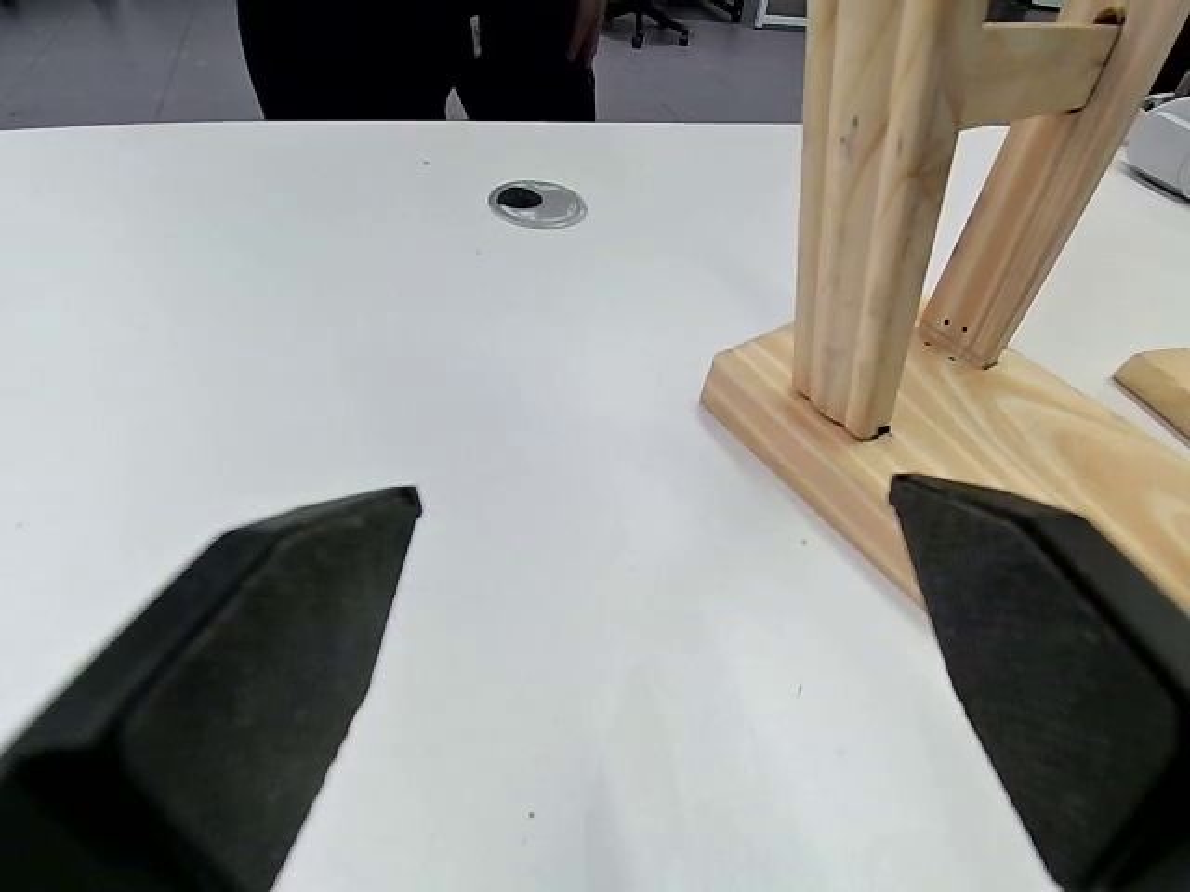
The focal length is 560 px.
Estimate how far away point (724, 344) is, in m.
0.32
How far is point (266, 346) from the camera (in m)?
0.26
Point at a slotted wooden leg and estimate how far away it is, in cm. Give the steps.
Pixel: (1055, 157)
Edge pixels: (1006, 143), (1093, 188)
Span in pixels = sqrt((1093 - 1006)^2 + (188 - 143)^2) = 98 px
True span: about 4.0 cm
Depth = focal length * true span / span in pixels = 560 * 4.0 / 98 = 22.9 cm
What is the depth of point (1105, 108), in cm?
20.9
